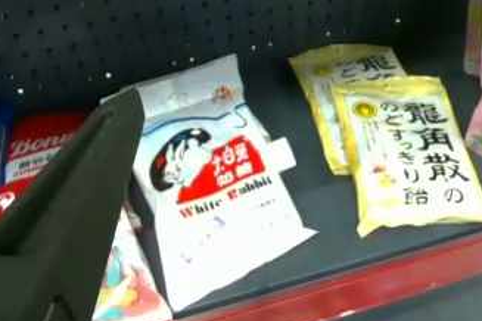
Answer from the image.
Where along the depth axis is the white candy bag at [229, 224], counting from the camera? Answer in cm. Answer: 42.2
For a two-finger grasp, how wide is the white candy bag at [229, 224]? Answer in cm. Answer: 11.7
In the real world, how long is the white candy bag at [229, 224]? Answer in cm. Answer: 20.9
